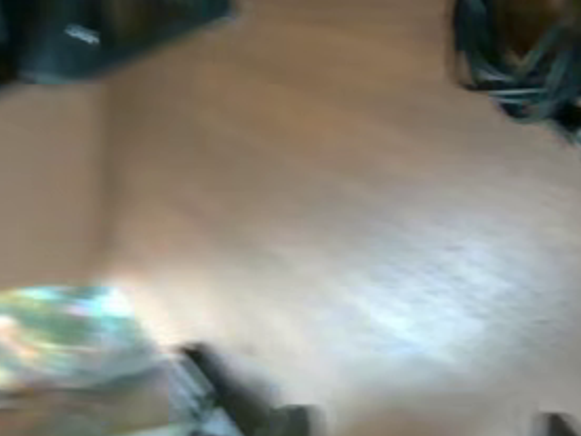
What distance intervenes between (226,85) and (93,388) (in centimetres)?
221.8

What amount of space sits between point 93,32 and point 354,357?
0.823 feet

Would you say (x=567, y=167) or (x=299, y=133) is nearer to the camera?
(x=567, y=167)

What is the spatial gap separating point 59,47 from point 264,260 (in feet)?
0.916

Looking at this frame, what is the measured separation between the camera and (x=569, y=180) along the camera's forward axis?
28.3cm

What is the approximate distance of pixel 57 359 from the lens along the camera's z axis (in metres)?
2.682

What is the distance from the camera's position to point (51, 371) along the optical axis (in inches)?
106.00

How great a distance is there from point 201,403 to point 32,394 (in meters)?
2.159

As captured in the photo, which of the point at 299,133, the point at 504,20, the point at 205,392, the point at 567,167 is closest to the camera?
the point at 567,167

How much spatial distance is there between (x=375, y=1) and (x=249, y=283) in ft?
0.890

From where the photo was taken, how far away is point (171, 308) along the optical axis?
2.500ft

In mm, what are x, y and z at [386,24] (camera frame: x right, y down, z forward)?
(57, -114, 395)

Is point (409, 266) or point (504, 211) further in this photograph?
point (409, 266)

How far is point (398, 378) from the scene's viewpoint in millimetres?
407

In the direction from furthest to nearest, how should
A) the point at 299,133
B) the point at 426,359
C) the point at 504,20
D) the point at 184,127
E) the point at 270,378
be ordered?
the point at 184,127 → the point at 270,378 → the point at 299,133 → the point at 426,359 → the point at 504,20

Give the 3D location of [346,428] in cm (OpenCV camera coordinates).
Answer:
(3.9, 14.1, 46.5)

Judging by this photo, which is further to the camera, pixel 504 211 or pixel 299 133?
pixel 299 133

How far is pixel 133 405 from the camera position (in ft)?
8.393

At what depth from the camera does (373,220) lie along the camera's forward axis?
41.9 cm

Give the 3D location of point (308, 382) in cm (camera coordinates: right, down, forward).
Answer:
(1.5, 11.8, 50.7)

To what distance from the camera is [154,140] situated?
0.779 meters

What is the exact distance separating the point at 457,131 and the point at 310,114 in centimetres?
15.4

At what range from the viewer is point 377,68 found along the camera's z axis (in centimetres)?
40.7
